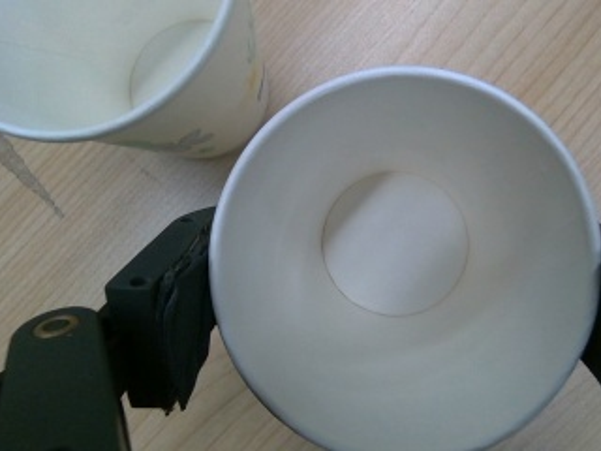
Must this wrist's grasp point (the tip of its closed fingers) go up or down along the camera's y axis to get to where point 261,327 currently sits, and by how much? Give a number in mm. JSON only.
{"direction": "down", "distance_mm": 20}

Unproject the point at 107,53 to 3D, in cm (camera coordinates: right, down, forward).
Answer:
(-6.7, -6.1, 15.0)

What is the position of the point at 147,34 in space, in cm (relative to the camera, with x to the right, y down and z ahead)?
(-5.9, -7.4, 16.4)

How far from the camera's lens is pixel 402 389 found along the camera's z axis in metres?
0.087

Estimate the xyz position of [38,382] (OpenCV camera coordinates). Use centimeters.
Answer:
(-3.3, 2.0, 5.4)

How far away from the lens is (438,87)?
3.11 inches

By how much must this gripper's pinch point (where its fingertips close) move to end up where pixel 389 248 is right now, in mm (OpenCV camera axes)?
(12, 6, 33)

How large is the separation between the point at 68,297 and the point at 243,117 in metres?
0.102

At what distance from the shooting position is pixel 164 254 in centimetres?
7.5

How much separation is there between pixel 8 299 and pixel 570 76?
236mm

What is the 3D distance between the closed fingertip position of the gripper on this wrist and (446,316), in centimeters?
3.3

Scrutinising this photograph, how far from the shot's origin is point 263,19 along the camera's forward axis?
162 mm

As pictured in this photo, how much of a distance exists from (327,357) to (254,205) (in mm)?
39

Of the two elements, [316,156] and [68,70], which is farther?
[68,70]

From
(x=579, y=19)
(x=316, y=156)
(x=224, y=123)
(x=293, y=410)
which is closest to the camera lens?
(x=293, y=410)

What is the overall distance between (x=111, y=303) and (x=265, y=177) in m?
0.038

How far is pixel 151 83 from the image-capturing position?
16.5 centimetres

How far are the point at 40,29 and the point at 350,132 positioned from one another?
9.3 centimetres

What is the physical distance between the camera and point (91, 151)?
16.8 cm

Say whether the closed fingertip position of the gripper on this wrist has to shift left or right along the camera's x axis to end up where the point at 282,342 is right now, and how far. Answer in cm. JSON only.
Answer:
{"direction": "left", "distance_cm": 2.4}

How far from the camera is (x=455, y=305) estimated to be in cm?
11.9

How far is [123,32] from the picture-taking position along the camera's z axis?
152 millimetres

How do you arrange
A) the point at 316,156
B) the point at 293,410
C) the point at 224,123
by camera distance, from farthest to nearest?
the point at 224,123 → the point at 316,156 → the point at 293,410

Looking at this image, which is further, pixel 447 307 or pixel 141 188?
pixel 141 188

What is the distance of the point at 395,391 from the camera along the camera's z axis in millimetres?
87

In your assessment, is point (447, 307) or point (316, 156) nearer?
point (316, 156)

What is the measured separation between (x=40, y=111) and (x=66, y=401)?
0.273 feet
